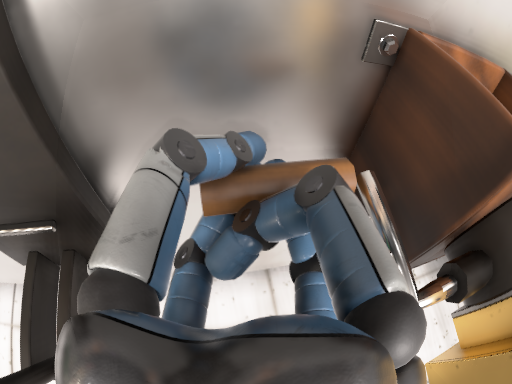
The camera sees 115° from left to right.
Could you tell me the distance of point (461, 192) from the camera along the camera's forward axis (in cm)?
9.6

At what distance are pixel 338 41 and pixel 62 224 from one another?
0.241m

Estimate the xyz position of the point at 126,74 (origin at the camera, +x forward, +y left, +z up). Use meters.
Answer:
(0.110, 0.067, 0.061)

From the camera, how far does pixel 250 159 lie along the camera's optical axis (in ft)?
0.358

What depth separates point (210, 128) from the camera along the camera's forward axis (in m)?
0.154

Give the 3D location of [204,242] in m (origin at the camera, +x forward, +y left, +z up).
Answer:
(0.120, 0.025, -0.024)

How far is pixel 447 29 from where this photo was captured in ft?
0.354

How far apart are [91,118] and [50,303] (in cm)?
22.5

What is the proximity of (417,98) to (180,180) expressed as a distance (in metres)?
0.131

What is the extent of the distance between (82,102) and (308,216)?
5.25 inches

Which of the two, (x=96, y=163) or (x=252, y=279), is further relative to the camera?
(x=252, y=279)

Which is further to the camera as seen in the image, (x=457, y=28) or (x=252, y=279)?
(x=252, y=279)

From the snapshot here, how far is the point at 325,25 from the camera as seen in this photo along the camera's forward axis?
108 millimetres

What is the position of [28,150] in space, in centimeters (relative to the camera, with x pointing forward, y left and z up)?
(10.5, 13.3, 2.4)

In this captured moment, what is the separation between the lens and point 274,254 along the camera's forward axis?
36.6cm

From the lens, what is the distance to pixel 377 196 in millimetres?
117

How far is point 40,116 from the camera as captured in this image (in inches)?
4.02

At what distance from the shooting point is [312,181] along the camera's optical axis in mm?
84

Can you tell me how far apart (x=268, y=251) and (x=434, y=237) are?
255 millimetres

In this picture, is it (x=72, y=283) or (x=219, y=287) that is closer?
(x=72, y=283)

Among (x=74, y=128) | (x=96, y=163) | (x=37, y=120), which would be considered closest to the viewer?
(x=37, y=120)

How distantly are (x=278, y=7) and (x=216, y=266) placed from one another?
0.120 m

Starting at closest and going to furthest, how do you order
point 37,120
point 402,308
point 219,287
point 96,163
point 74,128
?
point 402,308
point 37,120
point 74,128
point 96,163
point 219,287
